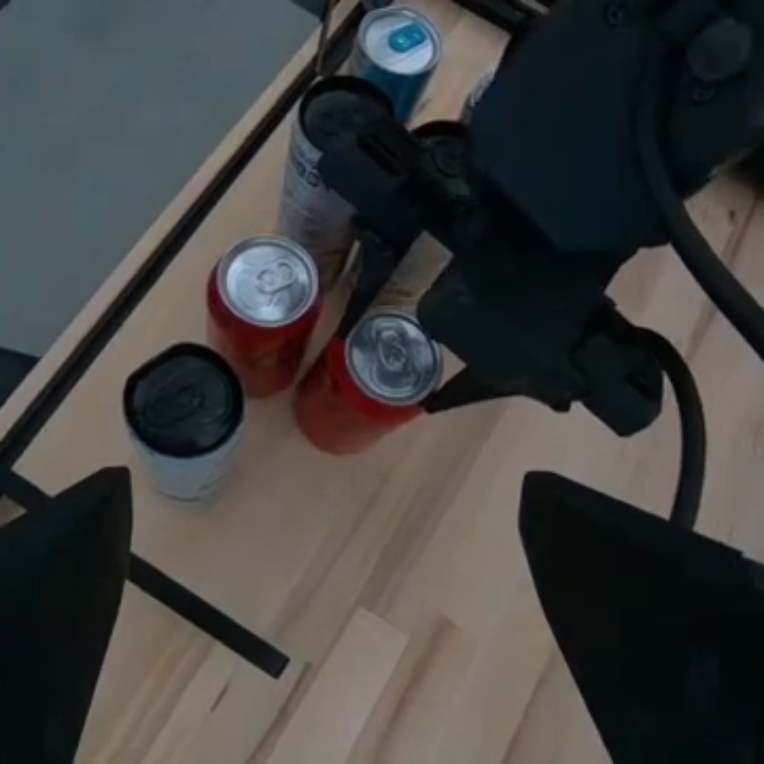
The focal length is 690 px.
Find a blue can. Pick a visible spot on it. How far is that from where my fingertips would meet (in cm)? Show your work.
Where the fingertips would meet: pixel (346, 509), depth ≈ 11.0 cm
Blue can: pixel (397, 45), depth ≈ 41.5 cm
Forward = object depth - fingertip depth = 41.5 - 11.0 = 30.5 cm
Right of the fingertips ≈ 6.0 cm
Down from the fingertips ≈ -22.7 cm
Total distance = sqrt(forward^2 + right^2 + down^2) = sqrt(30.5^2 + 6.0^2 + (-22.7)^2) = 38.5 cm
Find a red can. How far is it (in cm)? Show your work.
Location: (262, 285)
Edges: (211, 316), (317, 316)
Span in the image = 317 - 211 = 106 px
Physical span ≈ 5.8 cm
Depth = focal length * physical span / span in the image = 690 * 5.8 / 106 = 37.8 cm
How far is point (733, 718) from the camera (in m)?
0.068
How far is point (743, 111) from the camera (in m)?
0.166
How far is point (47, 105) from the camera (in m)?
1.557
